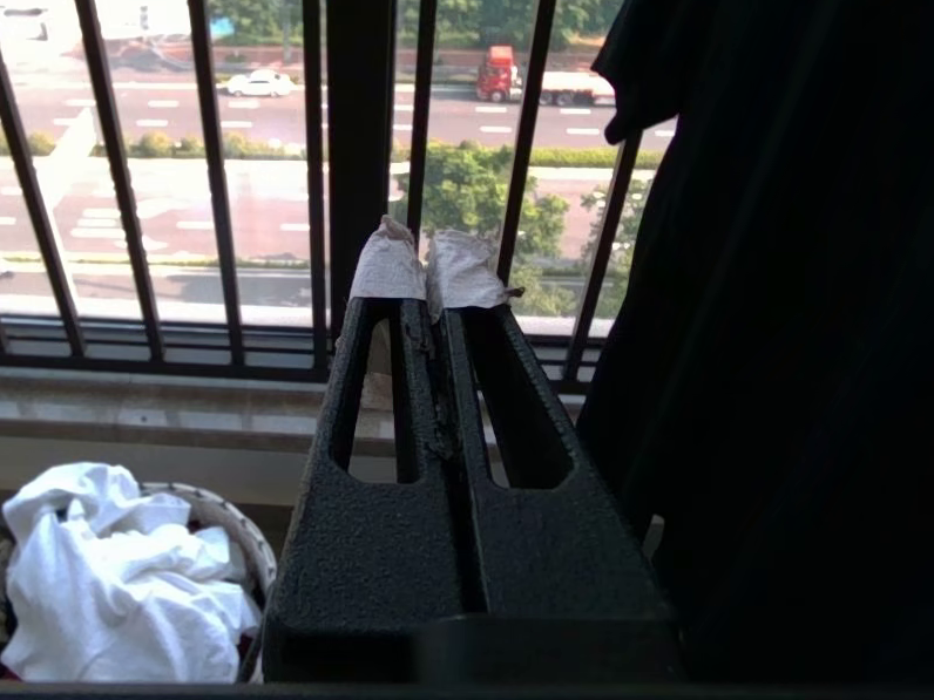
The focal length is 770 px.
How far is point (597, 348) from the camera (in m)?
1.182
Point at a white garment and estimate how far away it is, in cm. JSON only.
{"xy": [137, 613], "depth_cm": 82.7}
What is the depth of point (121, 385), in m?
1.257
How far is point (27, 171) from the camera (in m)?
1.021
